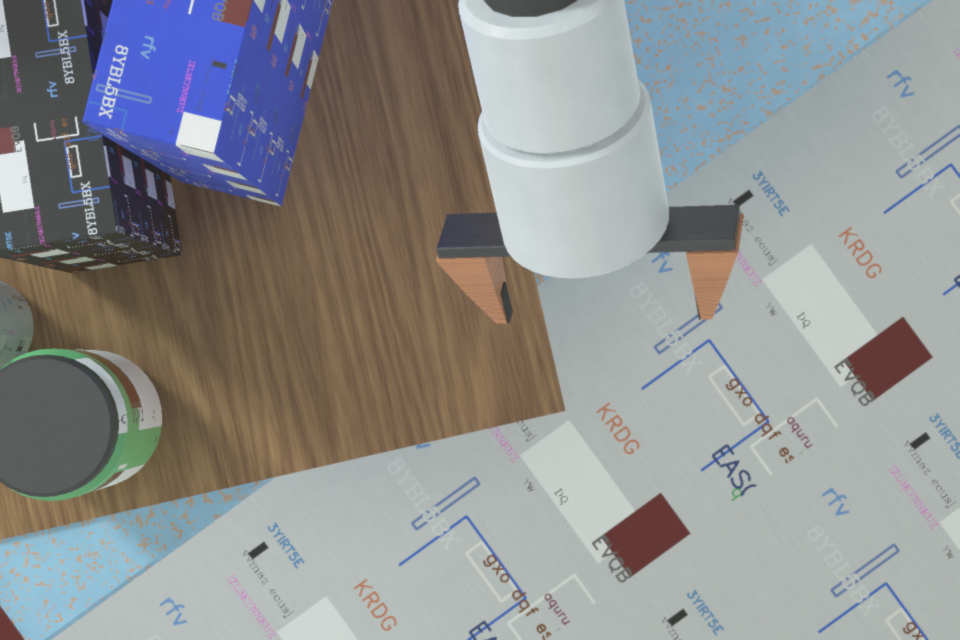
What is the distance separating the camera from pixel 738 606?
6.713 feet

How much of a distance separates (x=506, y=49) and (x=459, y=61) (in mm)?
363

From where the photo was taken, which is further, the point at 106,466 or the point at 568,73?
the point at 106,466

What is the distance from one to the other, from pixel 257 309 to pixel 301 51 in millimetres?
156

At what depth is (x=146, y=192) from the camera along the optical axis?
3.500ft

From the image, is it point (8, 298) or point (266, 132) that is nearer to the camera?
point (266, 132)

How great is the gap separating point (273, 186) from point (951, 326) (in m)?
1.100

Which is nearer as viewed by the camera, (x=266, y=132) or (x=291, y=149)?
(x=266, y=132)

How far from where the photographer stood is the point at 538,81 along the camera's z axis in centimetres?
81.3

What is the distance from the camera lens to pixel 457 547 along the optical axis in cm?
204.8

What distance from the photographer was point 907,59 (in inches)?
80.97

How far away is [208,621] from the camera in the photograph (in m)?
2.047

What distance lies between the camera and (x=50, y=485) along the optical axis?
3.364 feet

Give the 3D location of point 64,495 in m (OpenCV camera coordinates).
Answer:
(-0.202, 0.085, 1.043)

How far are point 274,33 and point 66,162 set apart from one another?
0.360ft

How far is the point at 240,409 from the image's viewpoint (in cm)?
116.3

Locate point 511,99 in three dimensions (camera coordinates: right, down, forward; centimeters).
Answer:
(1.2, -8.4, 82.3)
